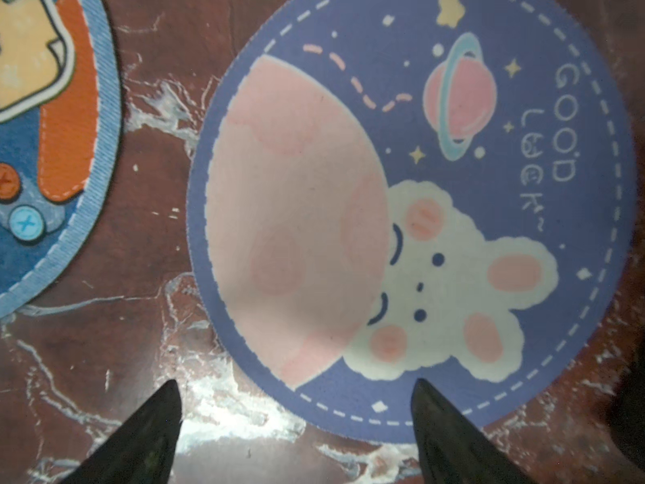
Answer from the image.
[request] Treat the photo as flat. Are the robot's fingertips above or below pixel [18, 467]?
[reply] Above.
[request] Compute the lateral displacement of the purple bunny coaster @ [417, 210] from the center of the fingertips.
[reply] Right by 0.05 m.
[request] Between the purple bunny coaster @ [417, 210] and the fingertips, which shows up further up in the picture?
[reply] The purple bunny coaster @ [417, 210].
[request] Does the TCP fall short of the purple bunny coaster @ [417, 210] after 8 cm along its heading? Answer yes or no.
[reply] No.
